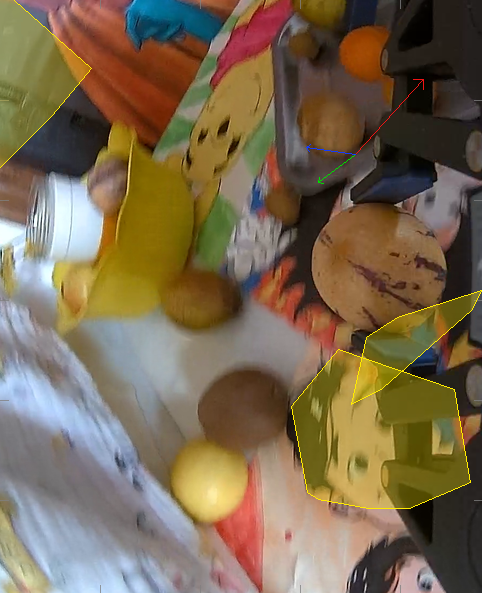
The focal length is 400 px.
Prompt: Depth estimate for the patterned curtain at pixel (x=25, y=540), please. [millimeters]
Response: Roughly 134 millimetres from the viewpoint.

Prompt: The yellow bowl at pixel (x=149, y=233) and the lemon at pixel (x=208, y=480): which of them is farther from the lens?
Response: The farther one is the yellow bowl.

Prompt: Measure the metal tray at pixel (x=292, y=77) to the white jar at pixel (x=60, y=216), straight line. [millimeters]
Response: Close to 235 millimetres.

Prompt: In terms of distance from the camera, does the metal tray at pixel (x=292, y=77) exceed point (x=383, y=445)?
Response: yep

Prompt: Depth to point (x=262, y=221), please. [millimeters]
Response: Somewhere near 314 millimetres.

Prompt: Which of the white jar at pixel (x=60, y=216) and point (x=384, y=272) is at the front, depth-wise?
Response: Point (x=384, y=272), by the look of it.

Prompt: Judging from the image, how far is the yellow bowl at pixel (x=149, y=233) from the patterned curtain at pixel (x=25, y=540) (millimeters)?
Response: It's about 257 millimetres.

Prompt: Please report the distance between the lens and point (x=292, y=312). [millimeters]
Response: I'd estimate 266 millimetres.

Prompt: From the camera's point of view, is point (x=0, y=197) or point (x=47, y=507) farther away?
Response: I think point (x=0, y=197).

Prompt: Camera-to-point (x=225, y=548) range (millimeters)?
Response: The camera is 233 millimetres from point (x=225, y=548).

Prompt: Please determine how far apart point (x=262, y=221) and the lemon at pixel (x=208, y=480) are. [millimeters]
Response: I get 197 millimetres.

